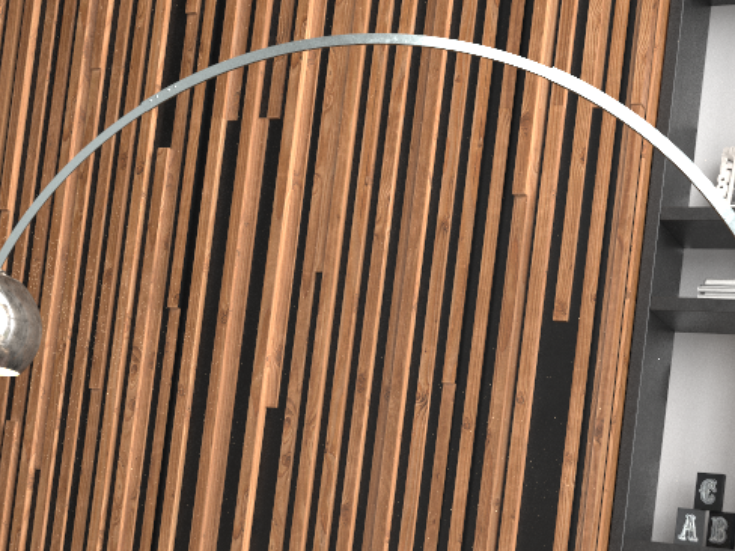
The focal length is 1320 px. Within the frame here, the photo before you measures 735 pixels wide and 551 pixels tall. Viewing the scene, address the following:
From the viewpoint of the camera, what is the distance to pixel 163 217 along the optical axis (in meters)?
4.74

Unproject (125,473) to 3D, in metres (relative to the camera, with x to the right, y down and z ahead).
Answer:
(-0.84, 0.68, 4.55)

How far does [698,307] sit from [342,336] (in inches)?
44.4

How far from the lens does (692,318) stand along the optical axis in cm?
408

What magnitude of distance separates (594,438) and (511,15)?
1369 millimetres

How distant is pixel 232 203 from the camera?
4.60 meters

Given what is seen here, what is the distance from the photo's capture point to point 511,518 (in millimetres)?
3883

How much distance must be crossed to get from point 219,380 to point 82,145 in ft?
3.61

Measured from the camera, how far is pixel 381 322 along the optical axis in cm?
427

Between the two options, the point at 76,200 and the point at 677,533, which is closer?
the point at 677,533

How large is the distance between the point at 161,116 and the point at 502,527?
197 centimetres

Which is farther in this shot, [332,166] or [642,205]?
[332,166]

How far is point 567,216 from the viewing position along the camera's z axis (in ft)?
13.3

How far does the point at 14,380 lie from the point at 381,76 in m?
1.74

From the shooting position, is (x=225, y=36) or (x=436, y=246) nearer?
(x=436, y=246)

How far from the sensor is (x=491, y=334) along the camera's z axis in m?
4.09

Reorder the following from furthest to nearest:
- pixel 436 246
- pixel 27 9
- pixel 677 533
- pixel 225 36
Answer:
pixel 27 9 → pixel 225 36 → pixel 436 246 → pixel 677 533

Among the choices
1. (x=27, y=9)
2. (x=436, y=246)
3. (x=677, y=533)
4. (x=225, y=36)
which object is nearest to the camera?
(x=677, y=533)

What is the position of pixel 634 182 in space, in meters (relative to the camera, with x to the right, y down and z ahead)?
(0.80, -0.27, 4.02)

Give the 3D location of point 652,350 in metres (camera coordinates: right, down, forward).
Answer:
(0.89, 0.23, 4.10)

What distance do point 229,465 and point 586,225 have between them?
1.42 m

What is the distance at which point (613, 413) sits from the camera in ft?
12.9

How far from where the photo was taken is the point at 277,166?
459 cm
